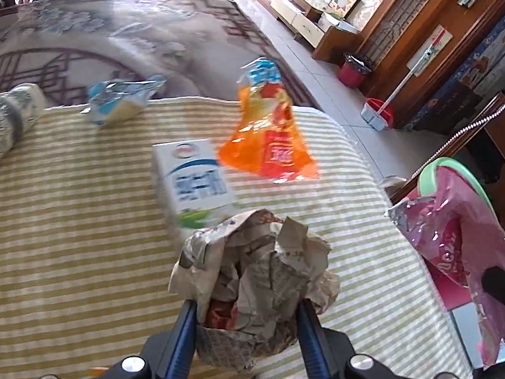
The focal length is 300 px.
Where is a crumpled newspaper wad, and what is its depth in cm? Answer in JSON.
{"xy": [259, 277], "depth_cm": 10.6}
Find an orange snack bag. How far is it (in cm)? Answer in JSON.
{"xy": [271, 142], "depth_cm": 27.8}
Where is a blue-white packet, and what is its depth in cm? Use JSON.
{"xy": [116, 99], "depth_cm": 22.6}
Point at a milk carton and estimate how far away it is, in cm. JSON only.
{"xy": [193, 186], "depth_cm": 21.7}
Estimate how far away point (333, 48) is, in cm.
217.2
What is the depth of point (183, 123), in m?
0.295
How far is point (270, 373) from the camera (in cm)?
21.0
